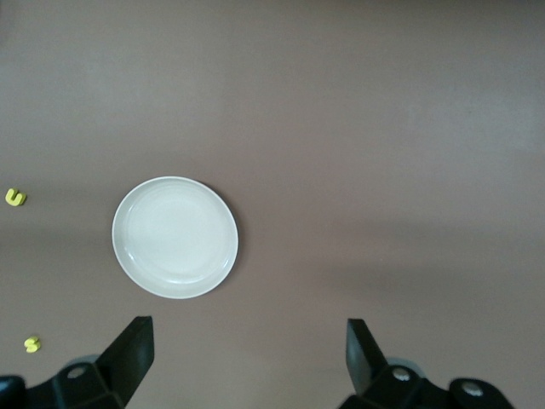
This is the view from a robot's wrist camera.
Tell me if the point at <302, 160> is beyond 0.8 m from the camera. No.
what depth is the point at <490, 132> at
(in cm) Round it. I'd estimate 50 cm.
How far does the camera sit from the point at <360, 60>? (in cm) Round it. It's 48 cm away.
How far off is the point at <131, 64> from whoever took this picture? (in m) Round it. 0.49 m, roughly.
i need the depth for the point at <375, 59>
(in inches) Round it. 19 in, roughly.
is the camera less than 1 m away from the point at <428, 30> Yes.
